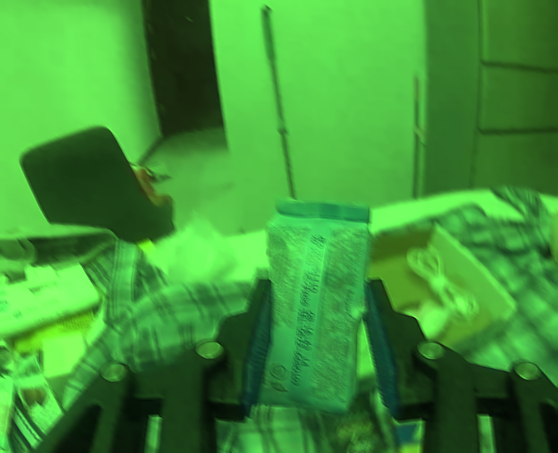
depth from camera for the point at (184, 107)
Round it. Approx. 377 cm.
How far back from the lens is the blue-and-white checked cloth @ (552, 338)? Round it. Approx. 26 cm.
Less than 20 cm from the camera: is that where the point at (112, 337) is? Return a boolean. False
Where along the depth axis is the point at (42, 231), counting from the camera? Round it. Approx. 41 cm.
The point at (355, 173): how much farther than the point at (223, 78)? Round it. Approx. 25 cm.
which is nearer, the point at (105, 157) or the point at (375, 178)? The point at (105, 157).
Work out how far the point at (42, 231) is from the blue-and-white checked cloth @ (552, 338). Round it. Approx. 71 cm.
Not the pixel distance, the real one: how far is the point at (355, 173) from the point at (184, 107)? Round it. Approx. 300 cm.
